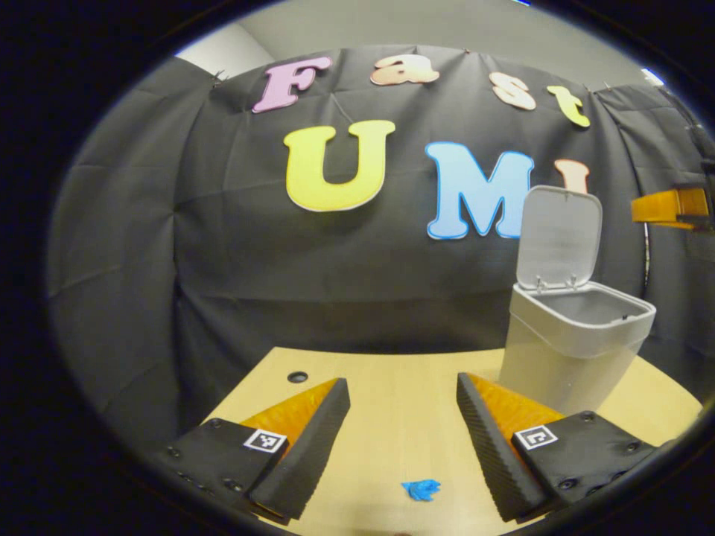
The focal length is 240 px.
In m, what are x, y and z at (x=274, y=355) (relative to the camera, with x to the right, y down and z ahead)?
(-0.282, 0.318, 0.702)

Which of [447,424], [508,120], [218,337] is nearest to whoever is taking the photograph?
[447,424]

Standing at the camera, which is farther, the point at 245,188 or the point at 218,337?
the point at 218,337

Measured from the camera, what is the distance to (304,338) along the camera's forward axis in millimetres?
760

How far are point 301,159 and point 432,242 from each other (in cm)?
49.4

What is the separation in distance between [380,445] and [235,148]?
41.33 inches

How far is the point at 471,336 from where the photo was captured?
2.232 feet

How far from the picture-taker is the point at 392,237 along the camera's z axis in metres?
0.66

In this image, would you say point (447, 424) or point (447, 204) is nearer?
point (447, 424)

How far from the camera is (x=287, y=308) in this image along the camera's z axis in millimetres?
748

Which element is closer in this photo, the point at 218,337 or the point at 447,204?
the point at 447,204

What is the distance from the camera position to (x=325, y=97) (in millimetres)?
616

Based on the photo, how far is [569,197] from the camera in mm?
313

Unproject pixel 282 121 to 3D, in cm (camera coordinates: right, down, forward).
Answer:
(-28.3, -56.5, 64.8)

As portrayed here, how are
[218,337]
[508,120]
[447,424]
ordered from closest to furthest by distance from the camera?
[447,424] < [508,120] < [218,337]

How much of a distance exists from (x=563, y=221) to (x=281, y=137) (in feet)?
2.74

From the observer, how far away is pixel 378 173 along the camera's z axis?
637 millimetres

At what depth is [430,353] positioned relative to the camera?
710 mm

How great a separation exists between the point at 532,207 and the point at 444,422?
50.9 cm

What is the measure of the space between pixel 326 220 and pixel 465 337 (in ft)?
1.98

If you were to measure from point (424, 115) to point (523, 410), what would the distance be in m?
0.82

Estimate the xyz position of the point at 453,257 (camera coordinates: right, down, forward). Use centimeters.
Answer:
(27.7, -3.7, 64.7)

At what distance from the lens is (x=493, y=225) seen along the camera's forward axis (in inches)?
24.19
